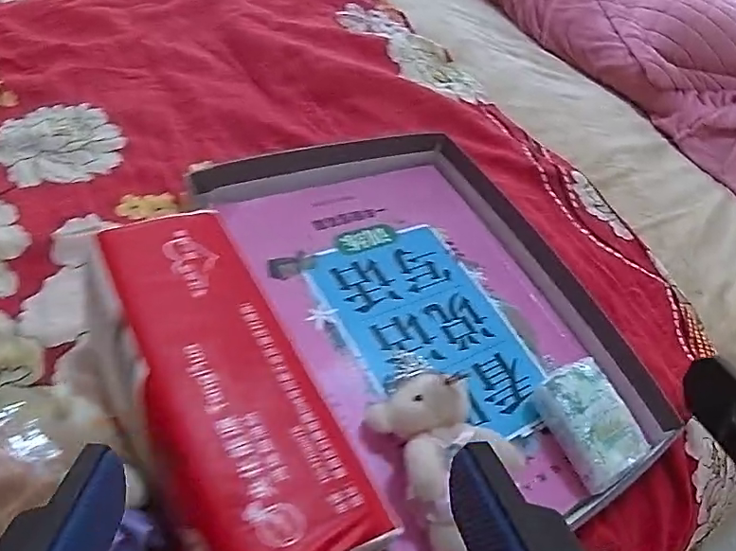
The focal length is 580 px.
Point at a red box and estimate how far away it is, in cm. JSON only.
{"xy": [260, 416], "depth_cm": 22.1}
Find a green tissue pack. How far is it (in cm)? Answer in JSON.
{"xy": [589, 420], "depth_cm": 30.7}
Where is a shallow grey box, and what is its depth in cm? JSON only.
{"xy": [573, 293], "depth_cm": 38.1}
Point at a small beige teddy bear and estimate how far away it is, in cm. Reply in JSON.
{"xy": [428, 444], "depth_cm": 27.9}
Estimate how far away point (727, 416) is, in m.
0.127
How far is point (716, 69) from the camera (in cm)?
63.1
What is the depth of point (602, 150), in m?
0.561
